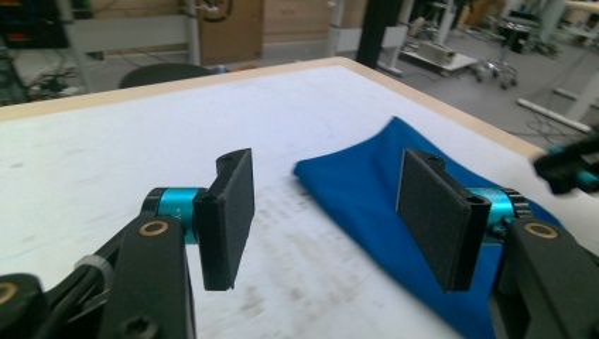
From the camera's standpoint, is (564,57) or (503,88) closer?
(503,88)

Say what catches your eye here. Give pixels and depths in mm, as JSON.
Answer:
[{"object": "blue cloth", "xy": [368, 191], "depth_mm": 304}]

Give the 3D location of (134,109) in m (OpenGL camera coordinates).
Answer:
(-0.212, 0.077, -0.396)

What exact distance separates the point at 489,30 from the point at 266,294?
454.9 centimetres

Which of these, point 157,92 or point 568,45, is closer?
point 157,92

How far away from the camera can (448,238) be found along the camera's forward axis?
0.078 meters

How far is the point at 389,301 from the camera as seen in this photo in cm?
22.0

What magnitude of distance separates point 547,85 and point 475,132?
3.101m

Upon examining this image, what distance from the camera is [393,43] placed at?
237.8 cm

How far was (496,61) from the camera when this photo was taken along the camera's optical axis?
3015 mm

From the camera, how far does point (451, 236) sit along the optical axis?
0.076 metres

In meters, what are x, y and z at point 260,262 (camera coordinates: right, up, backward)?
(-0.029, -0.071, -0.234)

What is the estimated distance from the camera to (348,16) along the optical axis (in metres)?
2.196

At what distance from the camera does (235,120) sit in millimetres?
409

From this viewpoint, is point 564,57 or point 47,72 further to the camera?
point 564,57

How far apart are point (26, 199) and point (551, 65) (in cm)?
443.7

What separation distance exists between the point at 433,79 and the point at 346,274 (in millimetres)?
2677

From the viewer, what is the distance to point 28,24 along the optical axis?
5.883ft
